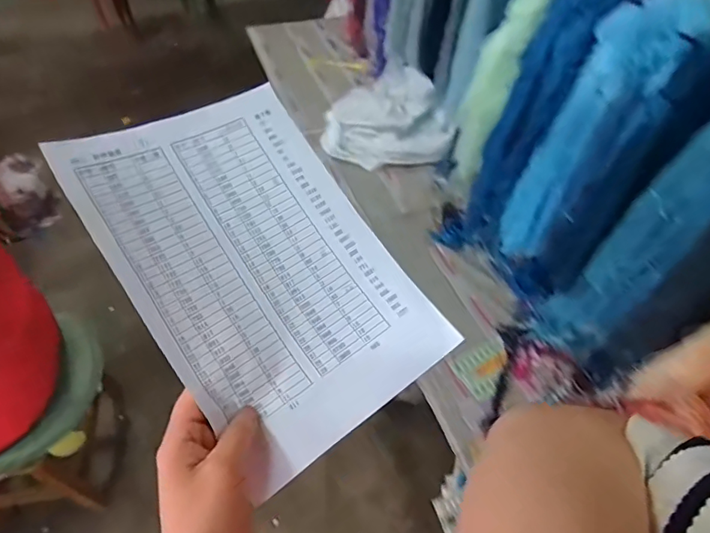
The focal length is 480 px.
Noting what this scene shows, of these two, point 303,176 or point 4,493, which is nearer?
point 303,176

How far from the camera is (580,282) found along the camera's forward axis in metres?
0.858

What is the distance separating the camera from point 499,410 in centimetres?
86.7

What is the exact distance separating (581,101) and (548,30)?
0.120 m

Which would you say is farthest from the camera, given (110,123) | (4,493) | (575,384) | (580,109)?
(110,123)

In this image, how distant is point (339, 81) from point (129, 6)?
1.419 metres

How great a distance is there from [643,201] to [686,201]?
57 mm

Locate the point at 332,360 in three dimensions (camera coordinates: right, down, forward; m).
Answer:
(-0.019, 0.078, 0.394)

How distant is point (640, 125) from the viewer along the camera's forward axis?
0.684 m

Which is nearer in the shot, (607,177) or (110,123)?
(607,177)

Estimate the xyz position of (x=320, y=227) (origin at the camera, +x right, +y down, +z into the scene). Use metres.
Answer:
(-0.031, -0.035, 0.432)

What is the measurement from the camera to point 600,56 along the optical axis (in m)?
0.693

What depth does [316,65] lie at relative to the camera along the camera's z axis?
1.469 meters

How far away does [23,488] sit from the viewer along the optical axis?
1.141 meters

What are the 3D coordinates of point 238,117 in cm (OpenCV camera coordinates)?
(-10.5, -13.4, 42.9)

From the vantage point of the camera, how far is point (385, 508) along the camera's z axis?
127.6 cm

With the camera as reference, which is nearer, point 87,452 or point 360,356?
point 360,356

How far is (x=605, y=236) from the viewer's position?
2.577 ft

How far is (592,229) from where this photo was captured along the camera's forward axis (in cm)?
79.9

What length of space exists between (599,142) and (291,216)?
0.543 meters

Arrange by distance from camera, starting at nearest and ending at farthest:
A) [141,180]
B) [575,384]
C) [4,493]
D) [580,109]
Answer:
[141,180] → [580,109] → [575,384] → [4,493]

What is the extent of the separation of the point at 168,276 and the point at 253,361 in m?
0.093

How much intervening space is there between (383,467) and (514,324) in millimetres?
598
